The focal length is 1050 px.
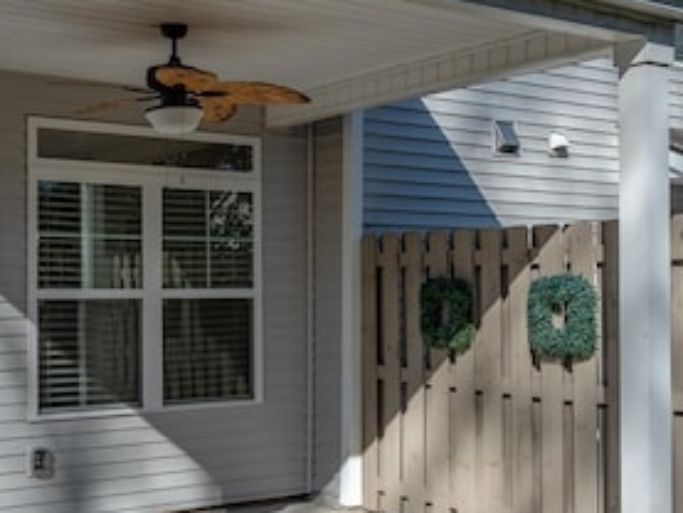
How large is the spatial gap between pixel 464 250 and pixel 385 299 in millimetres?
767

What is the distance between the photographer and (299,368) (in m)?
6.90

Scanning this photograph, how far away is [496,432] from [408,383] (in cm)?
78

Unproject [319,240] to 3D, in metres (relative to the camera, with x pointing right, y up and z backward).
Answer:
(-0.15, 0.10, -6.95)

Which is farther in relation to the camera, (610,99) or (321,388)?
(610,99)

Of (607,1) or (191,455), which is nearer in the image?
(607,1)

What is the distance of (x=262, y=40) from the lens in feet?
17.1

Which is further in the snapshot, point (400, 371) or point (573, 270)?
point (400, 371)

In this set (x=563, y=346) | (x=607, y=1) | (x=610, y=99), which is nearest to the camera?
(x=607, y=1)

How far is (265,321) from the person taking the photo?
6.78 meters

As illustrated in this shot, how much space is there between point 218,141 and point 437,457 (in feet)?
7.74

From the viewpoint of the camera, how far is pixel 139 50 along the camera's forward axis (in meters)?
5.40

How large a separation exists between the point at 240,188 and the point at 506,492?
8.17 feet

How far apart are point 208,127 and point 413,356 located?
74.6 inches

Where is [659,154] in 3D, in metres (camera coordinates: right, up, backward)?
(1.39, 0.45, -4.71)

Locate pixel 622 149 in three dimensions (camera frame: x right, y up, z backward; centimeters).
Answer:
(125, 48, -477)

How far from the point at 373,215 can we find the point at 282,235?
620 millimetres

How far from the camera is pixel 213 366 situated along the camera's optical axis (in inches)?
259

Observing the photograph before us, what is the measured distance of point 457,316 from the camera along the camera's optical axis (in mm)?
6104

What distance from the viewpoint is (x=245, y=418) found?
6.66m

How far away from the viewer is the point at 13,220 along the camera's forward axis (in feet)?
19.1

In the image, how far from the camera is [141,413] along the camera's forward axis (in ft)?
20.5

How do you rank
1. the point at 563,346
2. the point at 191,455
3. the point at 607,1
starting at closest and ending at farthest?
the point at 607,1, the point at 563,346, the point at 191,455
